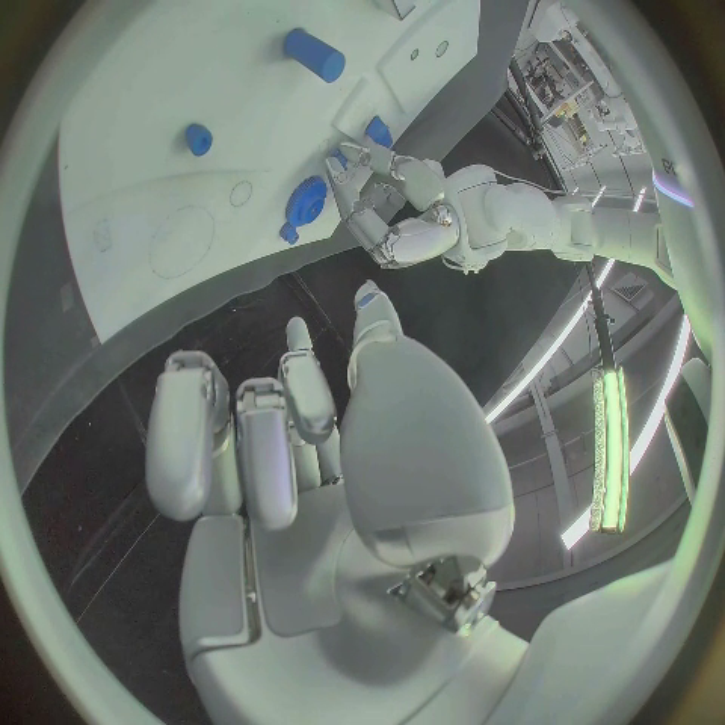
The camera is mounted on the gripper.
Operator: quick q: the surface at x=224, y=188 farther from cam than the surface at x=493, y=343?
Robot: No
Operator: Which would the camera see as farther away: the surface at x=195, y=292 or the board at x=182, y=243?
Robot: surface at x=195, y=292
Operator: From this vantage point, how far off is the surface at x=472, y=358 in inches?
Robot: 33.8
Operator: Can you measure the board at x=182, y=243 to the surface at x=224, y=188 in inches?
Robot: 2.2
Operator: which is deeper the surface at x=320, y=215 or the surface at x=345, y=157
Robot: surface at x=320, y=215
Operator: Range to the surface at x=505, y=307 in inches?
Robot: 29.3
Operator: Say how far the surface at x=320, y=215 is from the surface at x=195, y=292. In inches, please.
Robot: 8.5
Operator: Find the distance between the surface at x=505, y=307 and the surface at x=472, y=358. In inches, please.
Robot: 9.6
